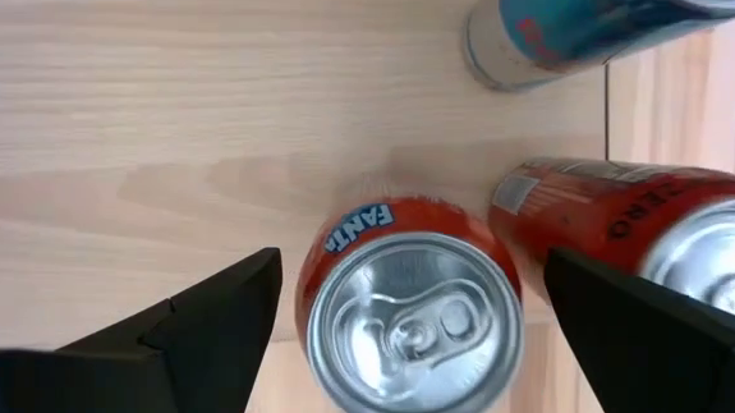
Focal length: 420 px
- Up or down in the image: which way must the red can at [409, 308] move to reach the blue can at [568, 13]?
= up
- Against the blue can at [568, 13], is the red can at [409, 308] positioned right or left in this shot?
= left
